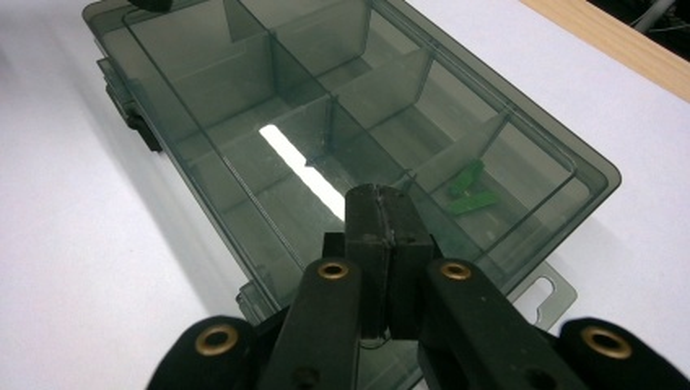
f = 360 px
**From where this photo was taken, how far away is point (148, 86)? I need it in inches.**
Approximately 5.7 in

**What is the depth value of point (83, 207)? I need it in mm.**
Approximately 157 mm

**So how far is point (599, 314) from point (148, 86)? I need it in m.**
Approximately 0.217 m

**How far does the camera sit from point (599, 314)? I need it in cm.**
Approximately 15.5 cm

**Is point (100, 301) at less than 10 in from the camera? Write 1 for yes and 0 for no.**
1

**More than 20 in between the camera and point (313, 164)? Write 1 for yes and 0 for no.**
0

